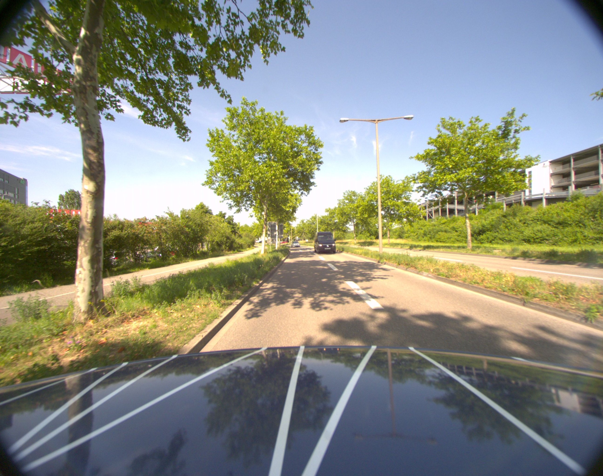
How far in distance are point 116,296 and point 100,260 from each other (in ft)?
26.3

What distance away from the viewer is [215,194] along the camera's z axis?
16726mm

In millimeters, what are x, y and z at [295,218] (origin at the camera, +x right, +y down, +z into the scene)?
(-1637, -4814, 47268)

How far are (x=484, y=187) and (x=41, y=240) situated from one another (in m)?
26.6

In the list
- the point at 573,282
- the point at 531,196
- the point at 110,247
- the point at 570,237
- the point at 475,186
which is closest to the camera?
the point at 573,282

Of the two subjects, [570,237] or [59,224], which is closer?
[59,224]

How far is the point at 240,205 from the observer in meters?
18.4

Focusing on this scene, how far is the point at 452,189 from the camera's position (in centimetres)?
2070

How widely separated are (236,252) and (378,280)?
2617 centimetres

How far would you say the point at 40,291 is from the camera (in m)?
7.64

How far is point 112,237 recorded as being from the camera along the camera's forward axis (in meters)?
11.2

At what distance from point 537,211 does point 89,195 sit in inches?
1642

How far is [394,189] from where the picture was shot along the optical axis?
31.8m

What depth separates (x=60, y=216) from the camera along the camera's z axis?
9.00m

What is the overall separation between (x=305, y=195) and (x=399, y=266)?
13.7 m

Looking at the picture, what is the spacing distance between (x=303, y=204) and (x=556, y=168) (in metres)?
73.8

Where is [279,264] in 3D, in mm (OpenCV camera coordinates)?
(-1460, 1556, 13563)

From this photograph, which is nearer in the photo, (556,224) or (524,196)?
(556,224)

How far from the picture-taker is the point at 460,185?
18.3 m

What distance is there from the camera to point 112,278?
1046 centimetres

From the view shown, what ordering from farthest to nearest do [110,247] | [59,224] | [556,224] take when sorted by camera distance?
[556,224] > [110,247] > [59,224]

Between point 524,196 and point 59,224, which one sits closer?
point 59,224

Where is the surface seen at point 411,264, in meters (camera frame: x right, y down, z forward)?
(4.89, 1.08, 9.53)
